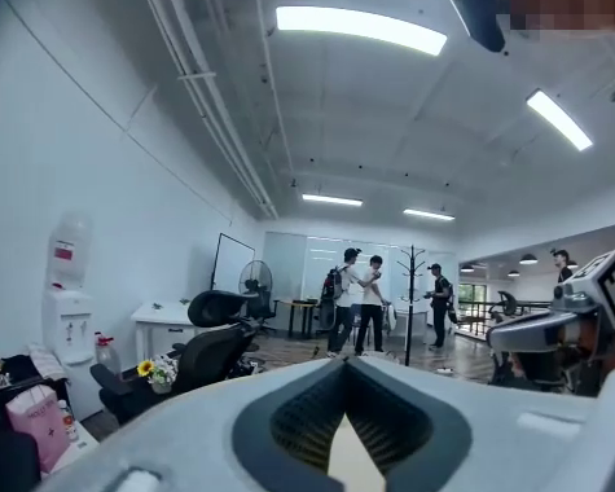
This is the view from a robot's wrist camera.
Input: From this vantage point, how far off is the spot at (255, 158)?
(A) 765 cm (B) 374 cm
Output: B
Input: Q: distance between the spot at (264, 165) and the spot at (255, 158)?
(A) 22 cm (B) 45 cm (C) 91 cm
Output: B
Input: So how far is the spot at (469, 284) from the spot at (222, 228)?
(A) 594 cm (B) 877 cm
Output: A
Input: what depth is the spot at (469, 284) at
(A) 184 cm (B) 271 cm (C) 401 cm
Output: C
